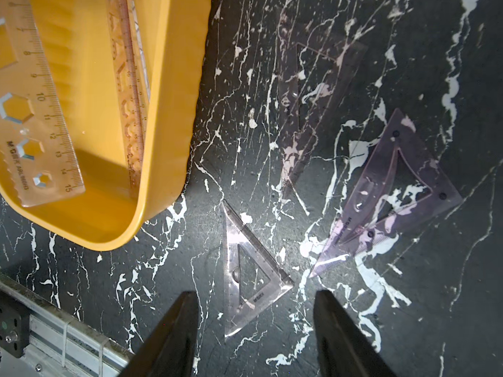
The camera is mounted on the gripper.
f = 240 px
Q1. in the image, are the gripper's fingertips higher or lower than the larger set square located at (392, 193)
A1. Lower.

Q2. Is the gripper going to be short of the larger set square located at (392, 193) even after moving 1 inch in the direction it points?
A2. Yes.

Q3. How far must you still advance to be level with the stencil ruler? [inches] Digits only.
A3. 4.4

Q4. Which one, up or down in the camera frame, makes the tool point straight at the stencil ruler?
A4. up

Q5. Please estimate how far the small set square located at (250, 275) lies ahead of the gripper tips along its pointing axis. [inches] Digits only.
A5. 3.3

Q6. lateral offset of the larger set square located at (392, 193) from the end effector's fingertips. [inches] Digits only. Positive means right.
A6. 3.6

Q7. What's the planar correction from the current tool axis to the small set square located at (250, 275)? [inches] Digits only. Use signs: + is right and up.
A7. -0.3, -3.4

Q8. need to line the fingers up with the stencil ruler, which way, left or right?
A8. left

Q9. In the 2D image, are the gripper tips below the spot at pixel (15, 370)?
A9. No.

